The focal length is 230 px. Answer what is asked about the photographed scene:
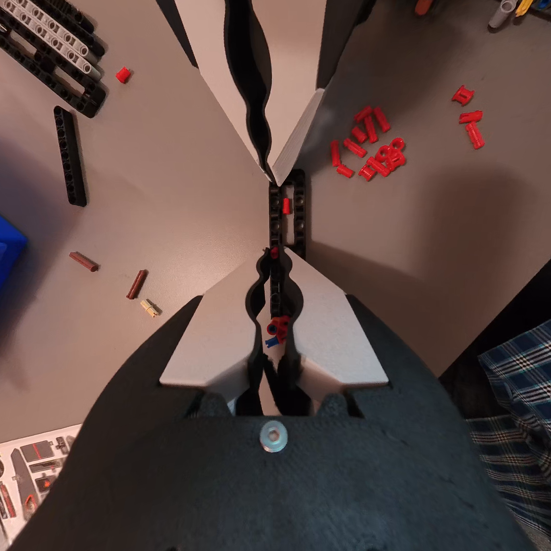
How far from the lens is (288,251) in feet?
0.410

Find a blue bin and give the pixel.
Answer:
[9,247]

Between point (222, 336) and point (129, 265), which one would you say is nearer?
point (222, 336)

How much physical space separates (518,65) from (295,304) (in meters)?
0.190

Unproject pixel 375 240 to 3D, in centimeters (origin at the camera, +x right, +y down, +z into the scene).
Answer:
(6.6, -2.3, 15.2)

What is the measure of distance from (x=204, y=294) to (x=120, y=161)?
0.489 feet

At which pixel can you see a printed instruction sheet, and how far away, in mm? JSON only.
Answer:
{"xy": [27, 465], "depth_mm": 206}

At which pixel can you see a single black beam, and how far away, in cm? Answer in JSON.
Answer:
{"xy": [70, 156], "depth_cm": 17.0}

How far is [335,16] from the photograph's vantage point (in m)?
0.069

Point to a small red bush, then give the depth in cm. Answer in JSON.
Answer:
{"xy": [122, 74], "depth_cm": 16.3}

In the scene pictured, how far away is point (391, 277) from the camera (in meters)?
0.152

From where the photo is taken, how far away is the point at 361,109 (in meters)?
0.147

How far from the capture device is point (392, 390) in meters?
0.062

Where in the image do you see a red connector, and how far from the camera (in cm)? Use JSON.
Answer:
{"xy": [278, 325], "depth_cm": 15.5}

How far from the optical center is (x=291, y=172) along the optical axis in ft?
0.499

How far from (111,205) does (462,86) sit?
243 mm

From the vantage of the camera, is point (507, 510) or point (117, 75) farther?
point (117, 75)

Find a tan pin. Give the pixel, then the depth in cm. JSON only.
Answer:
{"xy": [151, 308], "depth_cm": 17.3}

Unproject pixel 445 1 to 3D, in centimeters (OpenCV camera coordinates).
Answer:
(10.0, -16.1, 13.6)

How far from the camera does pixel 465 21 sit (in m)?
0.135

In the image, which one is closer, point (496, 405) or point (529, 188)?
point (529, 188)

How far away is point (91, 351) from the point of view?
7.43 inches
